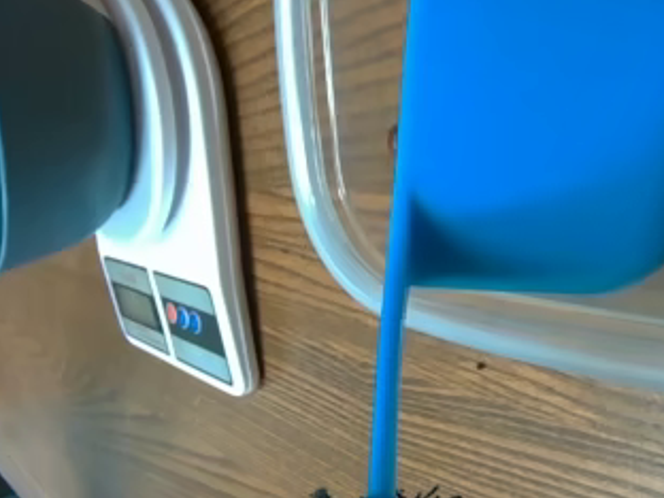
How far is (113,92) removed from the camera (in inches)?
12.56

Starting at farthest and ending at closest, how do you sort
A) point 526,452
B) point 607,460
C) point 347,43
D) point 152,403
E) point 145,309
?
point 152,403 → point 145,309 → point 347,43 → point 526,452 → point 607,460

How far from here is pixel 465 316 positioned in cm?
15.1

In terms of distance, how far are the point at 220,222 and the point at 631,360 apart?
0.817ft

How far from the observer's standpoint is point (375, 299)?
6.64 inches

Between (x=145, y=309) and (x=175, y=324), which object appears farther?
(x=145, y=309)

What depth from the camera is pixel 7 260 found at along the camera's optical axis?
32.5 centimetres

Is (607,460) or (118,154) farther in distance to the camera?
(118,154)

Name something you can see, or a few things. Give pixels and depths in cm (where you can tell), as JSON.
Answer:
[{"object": "clear tub", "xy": [575, 347]}, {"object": "scale", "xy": [179, 230], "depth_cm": 36.3}]

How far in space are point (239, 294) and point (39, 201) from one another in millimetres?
100

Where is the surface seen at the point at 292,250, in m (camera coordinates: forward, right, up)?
(0.327, -0.018, -0.001)

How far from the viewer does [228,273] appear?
13.65 inches

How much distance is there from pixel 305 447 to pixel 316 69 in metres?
0.224

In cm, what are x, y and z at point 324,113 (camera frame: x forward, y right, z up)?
(18.1, -0.1, 3.5)

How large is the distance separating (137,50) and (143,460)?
334mm

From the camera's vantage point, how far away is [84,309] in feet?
1.905

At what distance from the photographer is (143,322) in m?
0.441

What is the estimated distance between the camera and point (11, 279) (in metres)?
0.750
